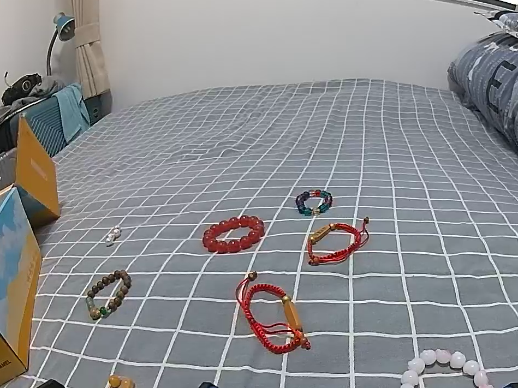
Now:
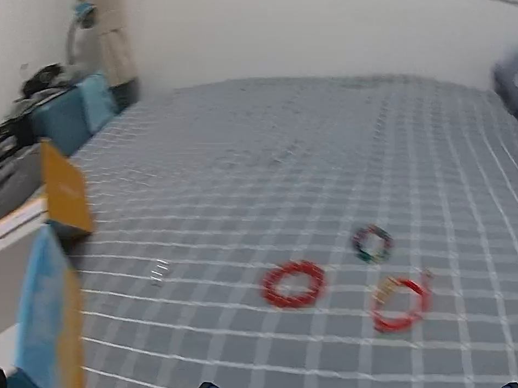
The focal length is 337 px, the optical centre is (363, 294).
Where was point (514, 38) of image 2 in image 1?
[469, 40]
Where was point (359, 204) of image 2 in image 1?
[306, 176]
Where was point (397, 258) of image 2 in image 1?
[338, 212]
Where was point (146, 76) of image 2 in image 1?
[118, 89]
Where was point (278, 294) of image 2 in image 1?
[218, 243]
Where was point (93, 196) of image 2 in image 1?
[63, 191]
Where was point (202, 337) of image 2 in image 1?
[142, 279]
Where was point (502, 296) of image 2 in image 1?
[445, 237]
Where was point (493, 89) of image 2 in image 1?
[450, 89]
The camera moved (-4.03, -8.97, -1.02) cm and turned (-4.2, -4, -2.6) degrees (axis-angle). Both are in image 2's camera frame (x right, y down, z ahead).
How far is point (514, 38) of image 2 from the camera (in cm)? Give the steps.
Same point in image 1: (469, 40)
Lens distortion: too large to triangulate
Depth by eye ≈ 81.0 cm
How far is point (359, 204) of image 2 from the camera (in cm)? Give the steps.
Same point in image 1: (306, 176)
Lens distortion: too large to triangulate
Depth by eye ≈ 51.8 cm
